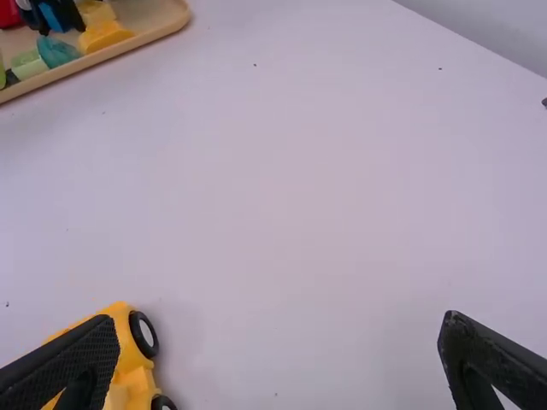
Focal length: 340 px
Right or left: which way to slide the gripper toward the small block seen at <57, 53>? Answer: Left.
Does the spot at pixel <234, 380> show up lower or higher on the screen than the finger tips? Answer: Lower.
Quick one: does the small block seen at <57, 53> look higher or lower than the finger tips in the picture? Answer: Higher.
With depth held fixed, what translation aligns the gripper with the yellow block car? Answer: Left 6.9 cm, then down 7.7 cm.
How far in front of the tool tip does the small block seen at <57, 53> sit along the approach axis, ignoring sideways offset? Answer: 32.7 cm.
